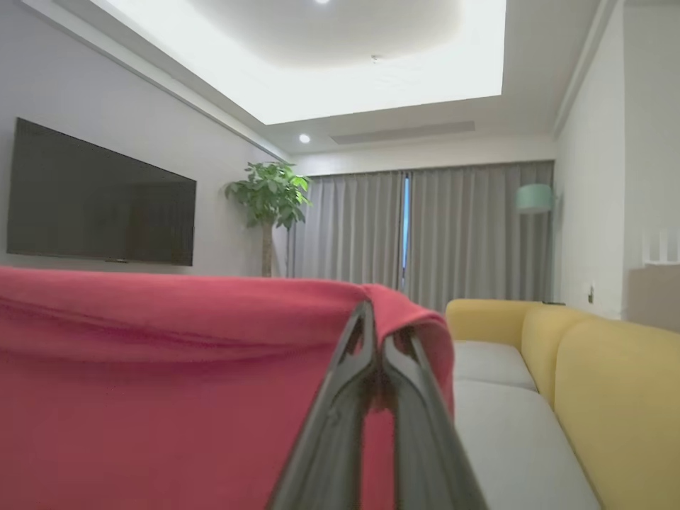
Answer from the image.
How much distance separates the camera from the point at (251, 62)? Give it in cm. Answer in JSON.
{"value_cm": 300.5}
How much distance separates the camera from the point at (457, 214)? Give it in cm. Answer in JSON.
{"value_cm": 361.9}
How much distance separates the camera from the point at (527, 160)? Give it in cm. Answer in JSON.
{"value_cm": 334.5}
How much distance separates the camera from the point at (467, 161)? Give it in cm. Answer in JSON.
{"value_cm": 357.7}
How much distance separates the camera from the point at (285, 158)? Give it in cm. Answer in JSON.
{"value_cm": 436.7}
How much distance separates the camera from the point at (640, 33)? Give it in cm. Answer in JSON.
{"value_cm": 150.8}
